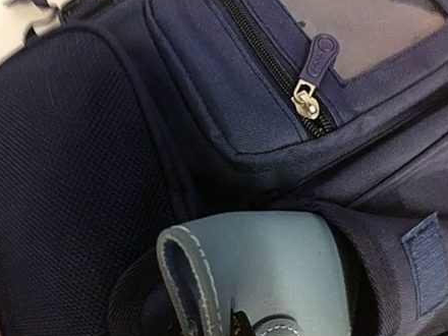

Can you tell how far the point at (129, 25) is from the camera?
Its depth is about 153 millimeters.
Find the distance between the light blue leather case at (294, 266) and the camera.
Roughly 104 millimeters.
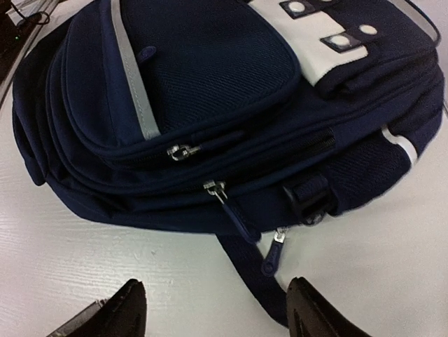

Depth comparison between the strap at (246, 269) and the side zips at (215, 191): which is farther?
The strap, it's more distant.
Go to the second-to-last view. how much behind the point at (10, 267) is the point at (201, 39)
Looks like 29 millimeters.
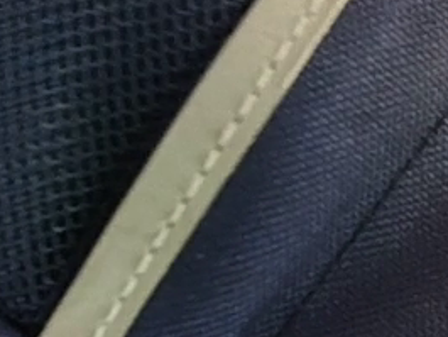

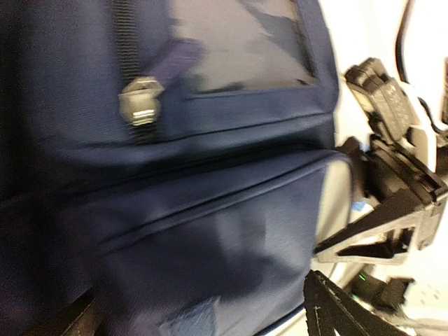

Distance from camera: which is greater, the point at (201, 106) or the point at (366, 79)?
The point at (366, 79) is further.
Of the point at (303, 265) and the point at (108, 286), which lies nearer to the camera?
The point at (108, 286) is nearer the lens.
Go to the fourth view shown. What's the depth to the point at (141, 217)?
The camera is 81 millimeters from the point at (141, 217).
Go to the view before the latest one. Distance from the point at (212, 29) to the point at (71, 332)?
About 45 millimeters, straight-line.
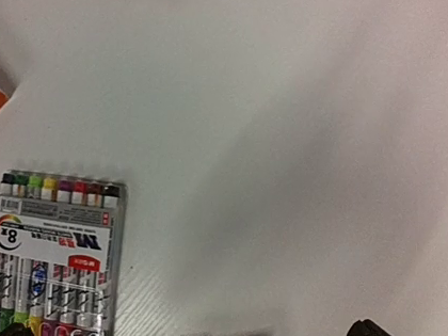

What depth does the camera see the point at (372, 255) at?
Estimated at 246 millimeters.
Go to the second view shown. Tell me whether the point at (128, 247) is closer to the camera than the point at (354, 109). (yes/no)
No
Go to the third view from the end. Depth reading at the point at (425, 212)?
83 millimeters.
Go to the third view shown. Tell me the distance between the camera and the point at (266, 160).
Depth: 76 millimeters.
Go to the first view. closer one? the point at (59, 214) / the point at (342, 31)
It looks like the point at (59, 214) is nearer.
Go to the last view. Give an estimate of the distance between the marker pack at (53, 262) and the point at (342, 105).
My estimate is 237 millimeters.
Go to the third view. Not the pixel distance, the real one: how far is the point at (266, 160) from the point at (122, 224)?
About 21 millimeters apart.
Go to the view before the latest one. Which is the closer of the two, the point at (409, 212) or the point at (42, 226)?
The point at (42, 226) is nearer.
